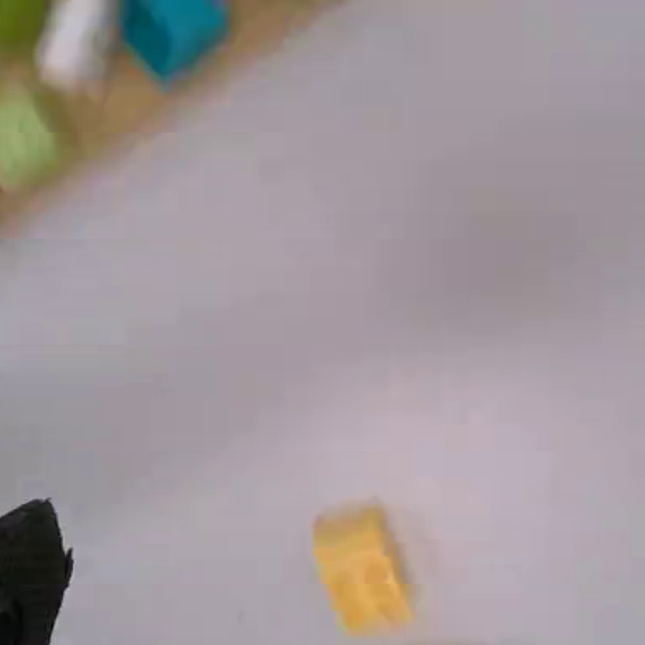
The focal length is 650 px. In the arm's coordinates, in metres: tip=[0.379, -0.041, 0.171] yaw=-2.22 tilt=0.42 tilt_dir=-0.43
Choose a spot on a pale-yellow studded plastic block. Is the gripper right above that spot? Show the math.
Pale-yellow studded plastic block: at (357, 561)
Going straight down, the gripper lands at: (424, 354)
Error right in the image: about -0.030 m
Error up in the image: about -0.093 m
Image right, in the arm's axes = (cos(yaw), sin(yaw)) = (cos(-2.22), sin(-2.22)) = (-0.605, -0.797)
Image up, in the arm's axes = (-sin(yaw), cos(yaw)) = (0.797, -0.605)
Move = error right * image right + error up * image up = -0.030 * (-0.605, -0.797) + (-0.093) * (0.797, -0.605) = (-0.056, 0.080) m
Target = tip + move = (0.379, -0.041) + (-0.056, 0.080) = (0.323, 0.039) m
Distance to move = sqrt((-0.056)^2 + 0.080^2) = 0.098 m
Lined up (within 0.02 m)? 0.098 >= 0.02, so no
